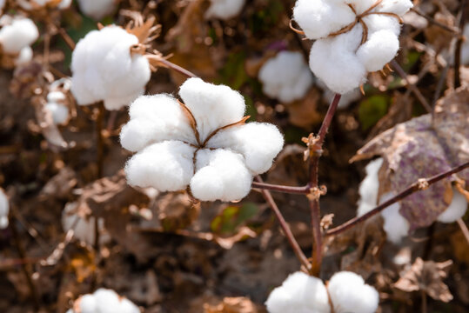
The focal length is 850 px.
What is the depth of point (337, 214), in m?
0.77
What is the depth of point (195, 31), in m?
0.76
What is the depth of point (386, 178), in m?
0.58
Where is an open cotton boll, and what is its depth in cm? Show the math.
Position in the image: (108, 69)
Opposite edges: (108, 109), (109, 26)
Span in the image = √((109 - 108)² + (109 - 26)²) = 83 px
Real span ≈ 5.3 cm
Distance from the camera = focal length × real span / span in the image = 850 × 5.3 / 83 = 54.3 cm
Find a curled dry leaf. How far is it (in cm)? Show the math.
Position in the image: (426, 279)
Opposite edges: (400, 276), (447, 286)
Span in the image = √((447 - 400)² + (286 - 276)²) = 48 px
Real span ≈ 3.4 cm
Distance from the camera = focal length × real span / span in the image = 850 × 3.4 / 48 = 60.2 cm
